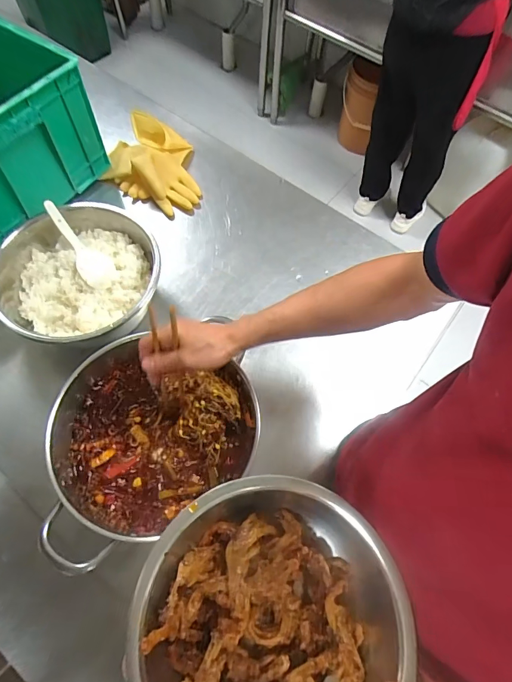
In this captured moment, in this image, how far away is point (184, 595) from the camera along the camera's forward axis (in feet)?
1.305

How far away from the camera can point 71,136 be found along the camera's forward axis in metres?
0.773

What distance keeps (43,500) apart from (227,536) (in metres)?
0.339

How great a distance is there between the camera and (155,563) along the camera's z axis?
381mm

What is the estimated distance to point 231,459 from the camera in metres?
0.593

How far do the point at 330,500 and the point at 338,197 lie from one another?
2.012 meters

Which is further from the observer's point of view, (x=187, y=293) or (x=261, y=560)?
(x=187, y=293)

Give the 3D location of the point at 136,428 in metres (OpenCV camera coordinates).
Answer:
(-0.187, 0.137, 0.606)

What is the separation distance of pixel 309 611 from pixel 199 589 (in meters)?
0.114

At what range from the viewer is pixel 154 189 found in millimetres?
851

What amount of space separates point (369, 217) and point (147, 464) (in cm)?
182.4

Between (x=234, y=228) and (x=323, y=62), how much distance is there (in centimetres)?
222.5

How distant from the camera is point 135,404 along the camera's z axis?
619 millimetres

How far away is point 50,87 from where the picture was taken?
690mm

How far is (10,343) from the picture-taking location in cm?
68.0

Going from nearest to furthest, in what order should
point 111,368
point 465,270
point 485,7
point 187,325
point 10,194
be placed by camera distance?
1. point 465,270
2. point 187,325
3. point 111,368
4. point 10,194
5. point 485,7

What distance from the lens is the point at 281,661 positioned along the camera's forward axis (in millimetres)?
378

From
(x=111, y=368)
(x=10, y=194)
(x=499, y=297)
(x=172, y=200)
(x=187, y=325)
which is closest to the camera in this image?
(x=499, y=297)

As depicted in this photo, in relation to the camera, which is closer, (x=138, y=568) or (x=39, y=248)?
(x=138, y=568)

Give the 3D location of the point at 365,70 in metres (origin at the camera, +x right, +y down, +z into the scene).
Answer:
(0.520, -1.285, 1.844)

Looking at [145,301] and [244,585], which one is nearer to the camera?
[244,585]

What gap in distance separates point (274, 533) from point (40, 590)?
14.86 inches

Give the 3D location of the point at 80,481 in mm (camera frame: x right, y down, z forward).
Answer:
(-259, 208, 573)
